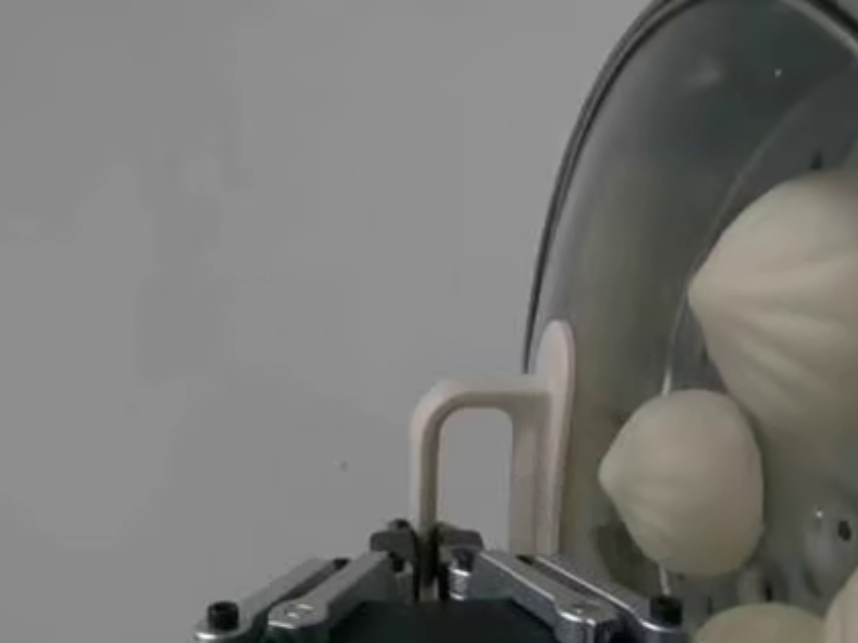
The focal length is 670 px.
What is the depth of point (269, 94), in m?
0.479
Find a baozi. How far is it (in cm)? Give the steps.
Location: (682, 460)
Opposite edges: (681, 391), (681, 572)
Apparent size = 572 - 391 = 181 px
Real size ~ 7.2 cm
Distance from the camera = focal length * real size / apparent size = 670 * 7.2 / 181 = 26.7 cm
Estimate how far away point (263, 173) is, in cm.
48.9
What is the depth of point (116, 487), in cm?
52.9
